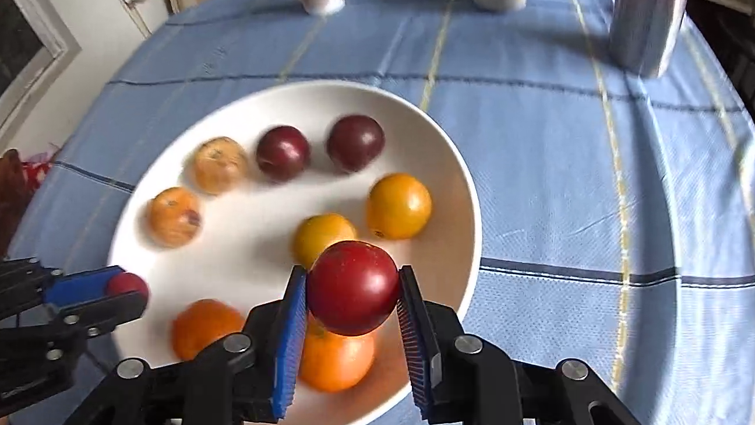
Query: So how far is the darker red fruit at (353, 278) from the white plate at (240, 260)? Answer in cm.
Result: roughly 15.0 centimetres
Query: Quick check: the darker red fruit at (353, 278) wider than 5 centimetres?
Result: no
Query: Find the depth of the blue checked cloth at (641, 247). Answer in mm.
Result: roughly 171 millimetres
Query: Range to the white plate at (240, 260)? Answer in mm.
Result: roughly 232 millimetres
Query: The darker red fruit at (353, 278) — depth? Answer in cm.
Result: roughly 10.5 centimetres
